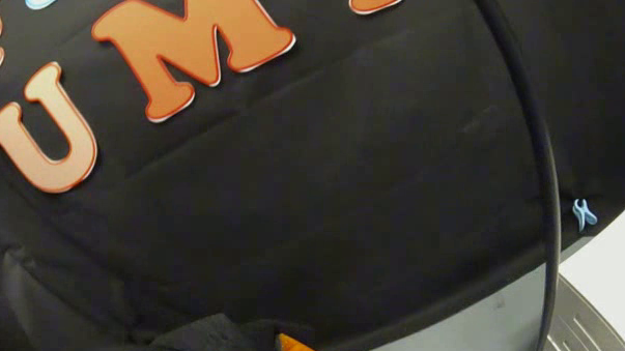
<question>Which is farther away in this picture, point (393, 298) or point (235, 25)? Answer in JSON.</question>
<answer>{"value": "point (393, 298)"}</answer>
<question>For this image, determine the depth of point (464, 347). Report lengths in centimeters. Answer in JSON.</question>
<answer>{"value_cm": 98.4}</answer>
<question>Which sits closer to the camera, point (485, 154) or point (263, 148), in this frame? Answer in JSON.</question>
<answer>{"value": "point (263, 148)"}</answer>
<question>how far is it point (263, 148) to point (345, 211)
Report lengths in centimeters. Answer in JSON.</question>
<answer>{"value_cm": 28.3}</answer>
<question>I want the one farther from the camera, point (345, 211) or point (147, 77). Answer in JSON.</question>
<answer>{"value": "point (345, 211)"}</answer>
